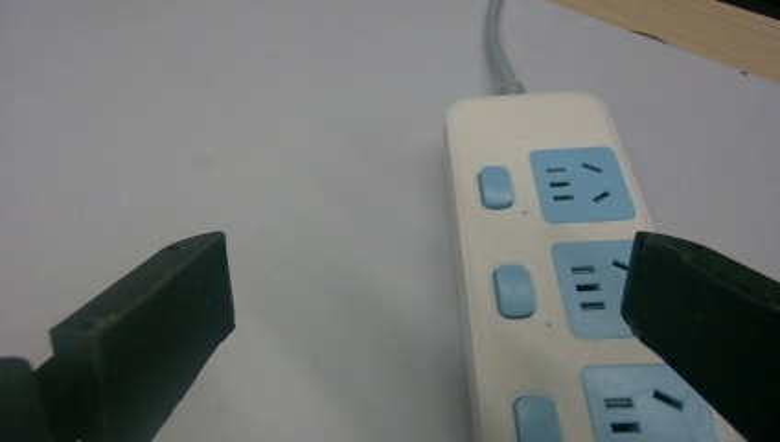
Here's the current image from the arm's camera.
Does hugging the right side of the frame give more or less clearance from the white power strip than hugging the left side?
A: more
B: less
Answer: B
Pulling the white power strip to centre it in the picture: is the leading edge its left or right side?
A: left
B: right
Answer: A
